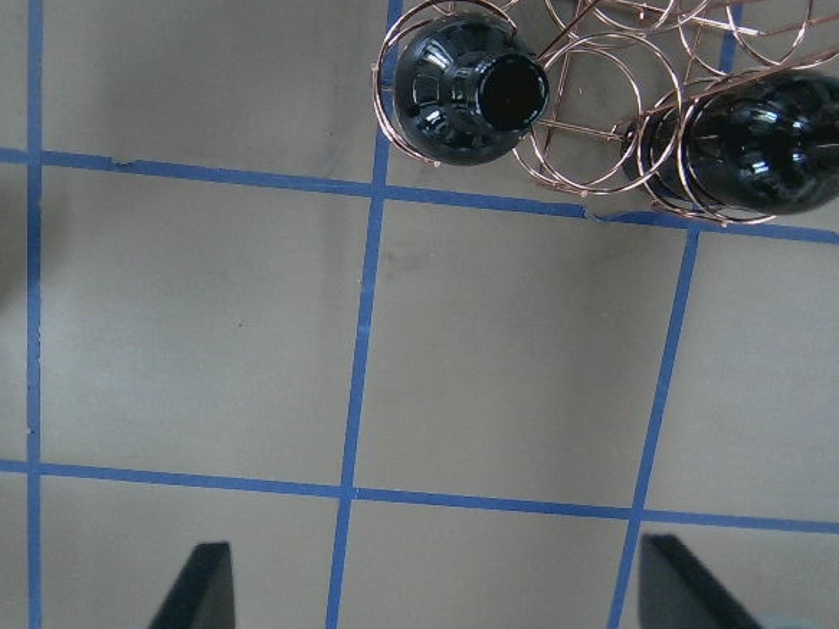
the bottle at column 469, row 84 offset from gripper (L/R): 1.9 cm to the right
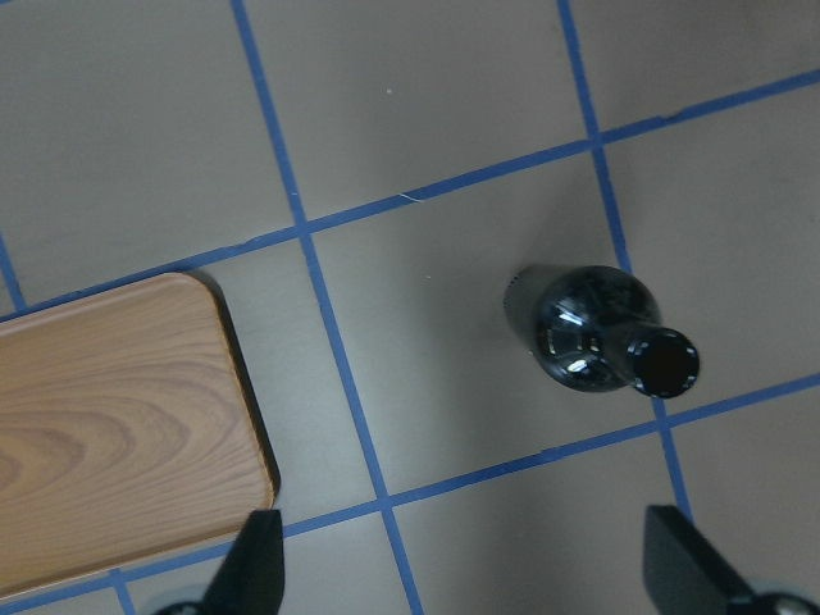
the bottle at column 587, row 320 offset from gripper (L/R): 7.6 cm to the right
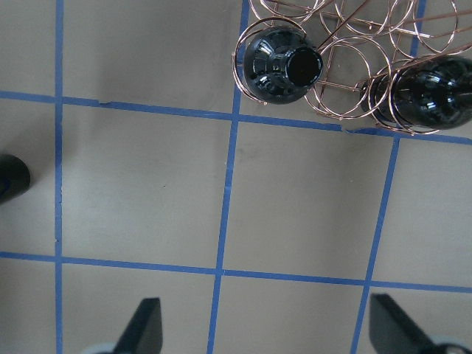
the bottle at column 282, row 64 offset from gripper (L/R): 1.9 cm to the right
